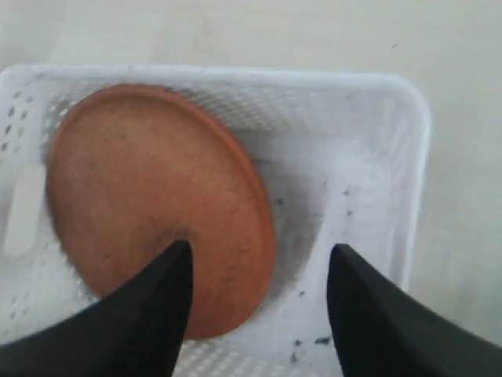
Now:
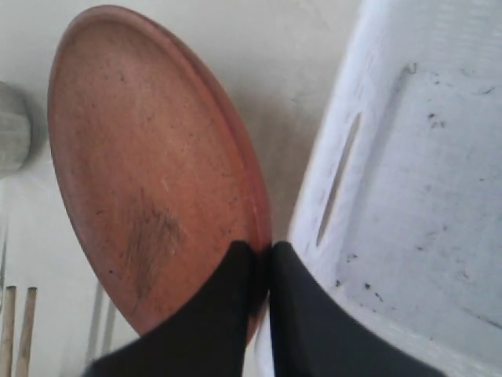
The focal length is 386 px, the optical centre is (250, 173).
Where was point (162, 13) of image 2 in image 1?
[110, 52]
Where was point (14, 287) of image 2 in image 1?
out of view
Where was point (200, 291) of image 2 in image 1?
on the gripper
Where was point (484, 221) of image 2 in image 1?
[318, 230]
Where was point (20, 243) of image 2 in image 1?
out of view
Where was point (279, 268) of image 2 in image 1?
on the gripper
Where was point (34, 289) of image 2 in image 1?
out of view
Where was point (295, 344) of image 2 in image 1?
on the gripper
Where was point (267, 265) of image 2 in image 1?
on the gripper
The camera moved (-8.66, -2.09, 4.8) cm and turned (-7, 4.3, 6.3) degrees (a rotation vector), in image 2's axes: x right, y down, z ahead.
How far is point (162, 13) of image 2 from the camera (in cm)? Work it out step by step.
In image 1: (110, 52)
Lens distortion: small
Without the rotation = (110, 52) rotated by (7, -4.3, -6.3) degrees = (52, 12)
Disparity in x = 52 - 162 = -110 px
Pixels from centre = 52 - 250 = -198 px
Depth = (focal length * move right - pixels from centre * move ahead) / disparity = (386 * (-8.66) - (-198) * 4.8) / (-110) = (-3342.76 - (-950.4)) / (-110) = -2392.36 / (-110) = 21.7 cm
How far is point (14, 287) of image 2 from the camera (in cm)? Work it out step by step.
In image 1: out of view, so can't triangulate
Depth by eye ~ 26.6 cm
